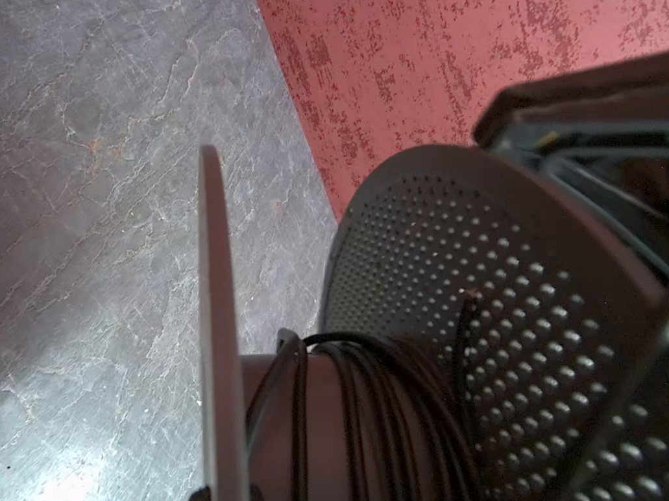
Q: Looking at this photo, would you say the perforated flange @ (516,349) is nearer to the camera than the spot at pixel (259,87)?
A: yes
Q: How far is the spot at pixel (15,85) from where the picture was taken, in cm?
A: 26.0 cm
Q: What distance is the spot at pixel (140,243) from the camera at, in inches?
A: 13.4 in
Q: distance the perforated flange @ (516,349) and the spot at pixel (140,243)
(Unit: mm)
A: 309 mm
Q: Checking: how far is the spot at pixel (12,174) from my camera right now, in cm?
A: 24.8 cm
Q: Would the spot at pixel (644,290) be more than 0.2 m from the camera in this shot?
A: no
